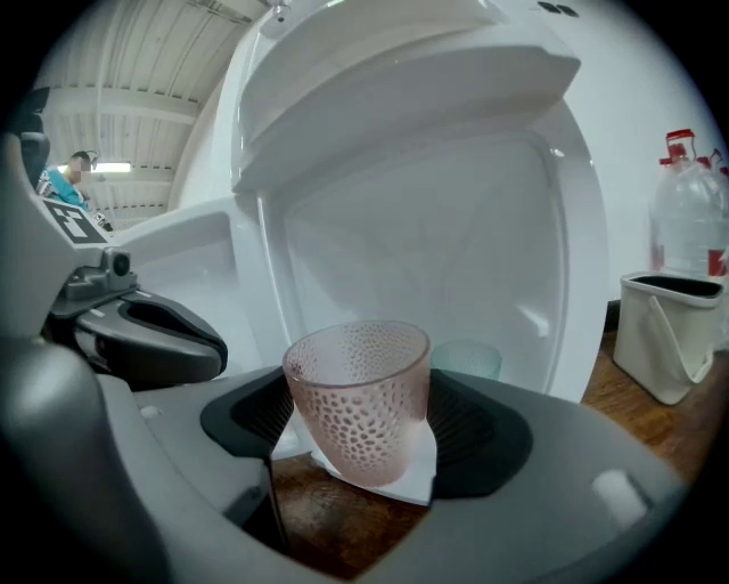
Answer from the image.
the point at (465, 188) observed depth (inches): 8
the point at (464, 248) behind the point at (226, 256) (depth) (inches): 2
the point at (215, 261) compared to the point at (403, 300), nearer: point at (215, 261)
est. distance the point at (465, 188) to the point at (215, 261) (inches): 14
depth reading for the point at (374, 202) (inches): 10
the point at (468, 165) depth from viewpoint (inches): 8
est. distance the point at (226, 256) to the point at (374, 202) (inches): 9
